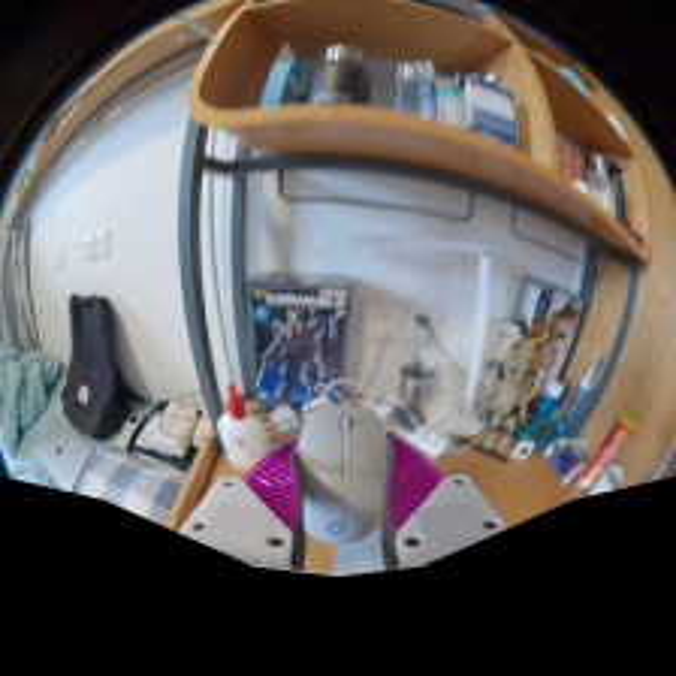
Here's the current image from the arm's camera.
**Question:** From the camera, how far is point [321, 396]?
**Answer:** 0.565 m.

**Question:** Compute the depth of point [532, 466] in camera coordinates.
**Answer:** 0.428 m.

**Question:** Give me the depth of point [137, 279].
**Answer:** 0.545 m.

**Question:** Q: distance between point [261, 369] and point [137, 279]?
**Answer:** 0.444 m.

